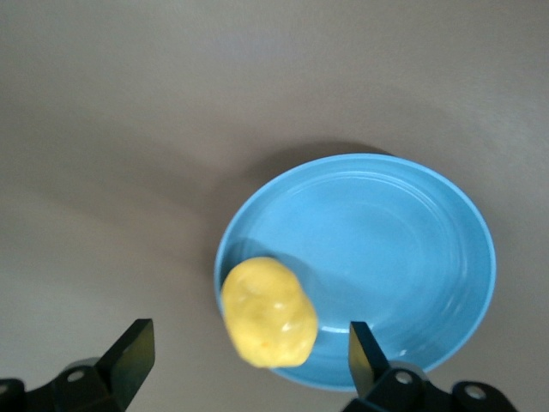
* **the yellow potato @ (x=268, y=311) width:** 6.0 centimeters
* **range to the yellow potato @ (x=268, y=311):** 21.7 centimeters
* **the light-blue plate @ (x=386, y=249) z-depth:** 24.8 centimeters
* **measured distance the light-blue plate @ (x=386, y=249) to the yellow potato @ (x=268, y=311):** 9.9 centimeters
